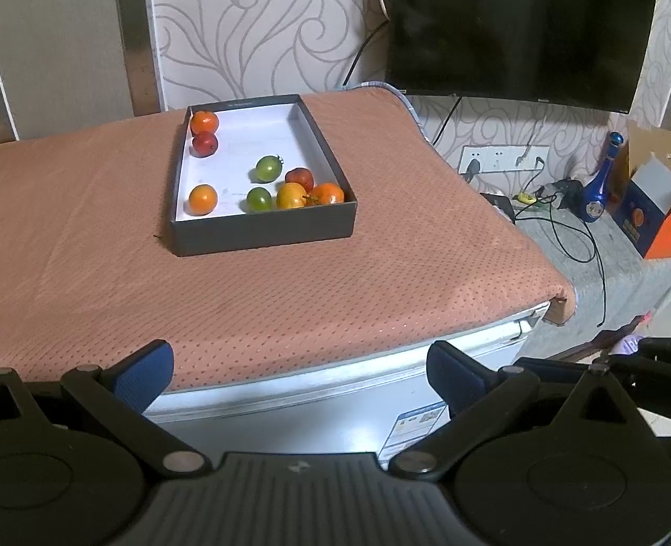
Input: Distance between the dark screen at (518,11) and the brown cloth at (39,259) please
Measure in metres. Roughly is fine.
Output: Approximately 0.98 m.
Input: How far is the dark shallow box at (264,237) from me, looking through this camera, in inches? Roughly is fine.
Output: That's 14 in.
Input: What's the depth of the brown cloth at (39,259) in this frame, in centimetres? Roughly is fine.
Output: It's roughly 33 cm from the lens.
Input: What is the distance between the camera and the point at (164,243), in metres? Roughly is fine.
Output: 0.36 m, roughly.
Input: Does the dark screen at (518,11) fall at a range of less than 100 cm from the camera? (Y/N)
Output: Y
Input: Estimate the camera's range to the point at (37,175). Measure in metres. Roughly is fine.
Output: 0.46 m, roughly.
